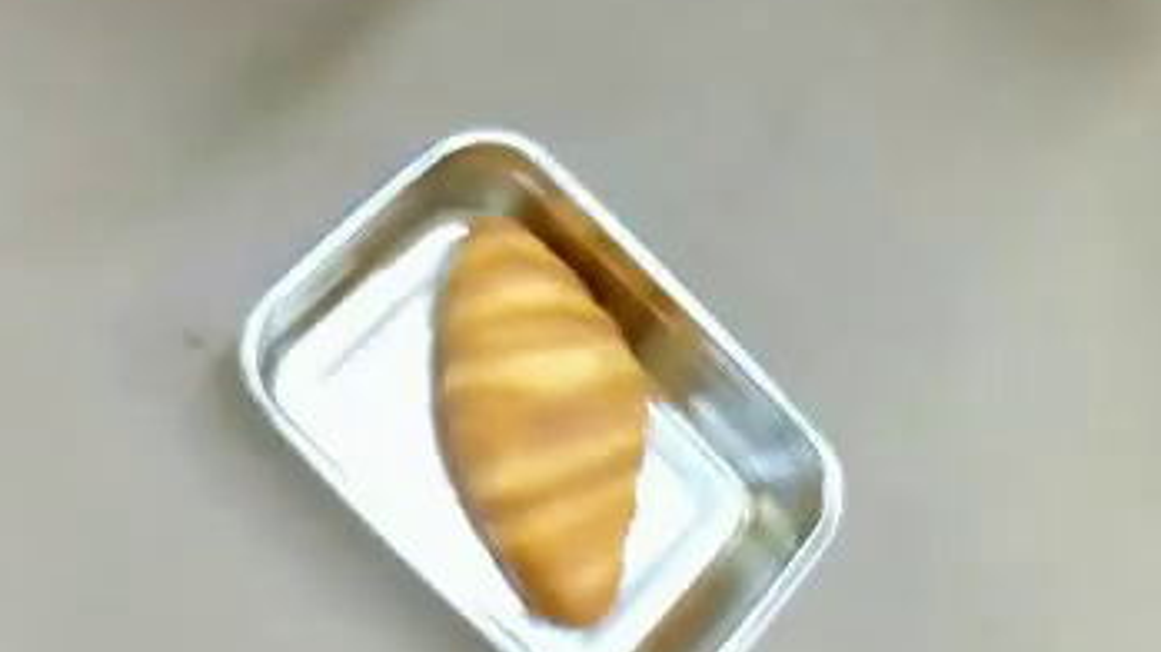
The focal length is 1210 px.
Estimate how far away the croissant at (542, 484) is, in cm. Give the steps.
Physical size ≈ 12.6 cm
Endpoints: (542, 244), (542, 617)
Size in the image = 617 − 244 = 373 px
Depth = focal length × physical size / size in the image = 1210 × 12.6 / 373 = 40.9 cm
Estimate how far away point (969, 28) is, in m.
0.521
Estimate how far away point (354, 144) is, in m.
0.436
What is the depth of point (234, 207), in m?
0.421
